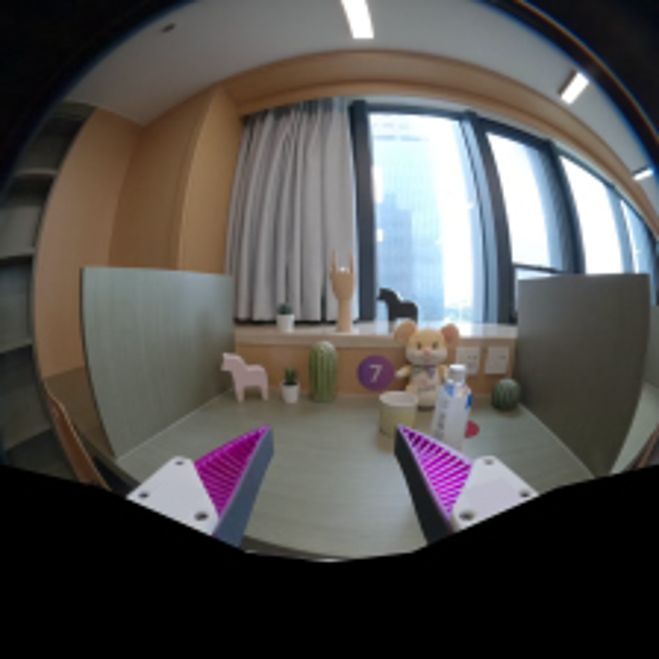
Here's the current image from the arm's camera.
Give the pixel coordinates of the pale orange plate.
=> I can't answer that: there isn't a pale orange plate in the photo.
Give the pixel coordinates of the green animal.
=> I'd need a view that shows the green animal, and this one doesn't.
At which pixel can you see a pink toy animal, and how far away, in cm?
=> (242, 375), 75.2 centimetres
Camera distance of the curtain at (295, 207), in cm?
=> That's 107.8 centimetres.
